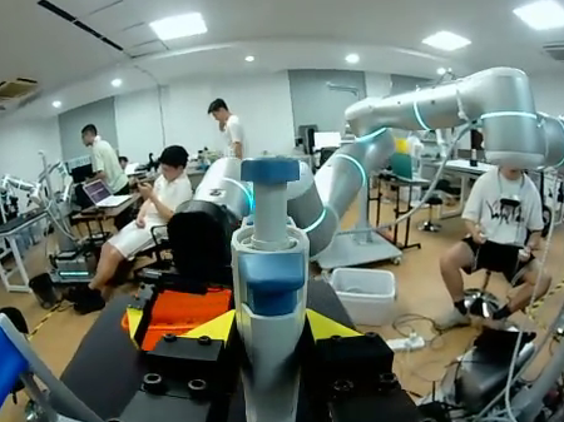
Depth estimate for point [322, 308], please. roughly 0.6 m
Depth estimate for point [45, 271], please. roughly 2.4 m
Depth estimate for point [461, 218], please. roughly 3.3 m
Depth estimate for point [64, 60], please. roughly 2.1 m
